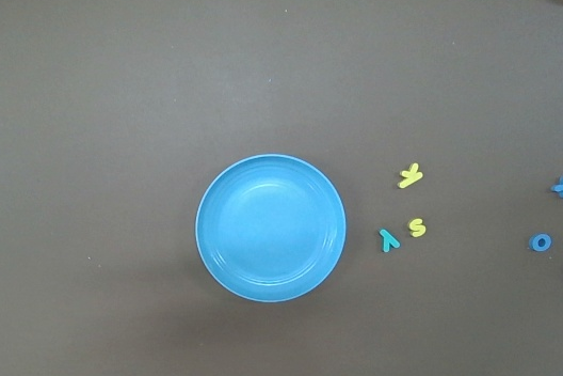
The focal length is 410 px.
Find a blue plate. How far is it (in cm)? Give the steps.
Position in the image: (270, 221)
Edge pixels: (196, 228), (346, 228)
Span in pixels = 346 - 196 = 150 px
Actual span ≈ 19.6 cm
Depth = focal length · actual span / span in pixels = 410 · 19.6 / 150 = 53.6 cm
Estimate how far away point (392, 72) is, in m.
0.527
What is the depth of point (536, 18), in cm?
51.2
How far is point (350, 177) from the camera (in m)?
0.554
